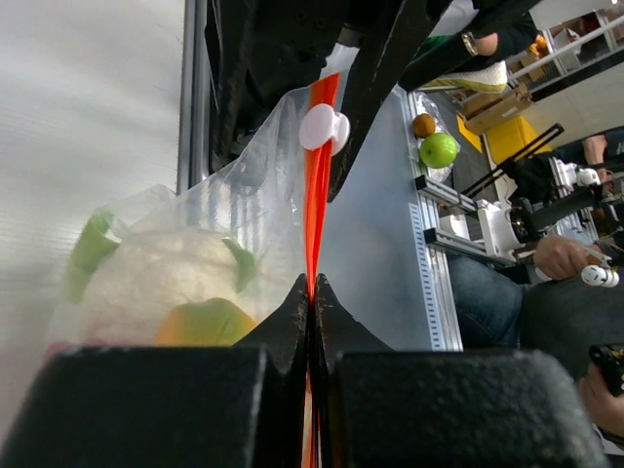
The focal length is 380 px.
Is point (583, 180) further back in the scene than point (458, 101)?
No.
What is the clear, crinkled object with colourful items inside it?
A transparent plastic bag
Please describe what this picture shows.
A close-up view from a robotic gripper shows a clear plastic bag of colourful items on a grey table, with people and robotic equipment visible in the background.
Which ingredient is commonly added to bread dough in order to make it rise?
Yeast
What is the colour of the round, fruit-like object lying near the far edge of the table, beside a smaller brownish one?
The round object is bright green.
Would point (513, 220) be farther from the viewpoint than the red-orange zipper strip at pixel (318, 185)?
Yes.
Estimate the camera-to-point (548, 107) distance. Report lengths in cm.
379.6 centimetres.
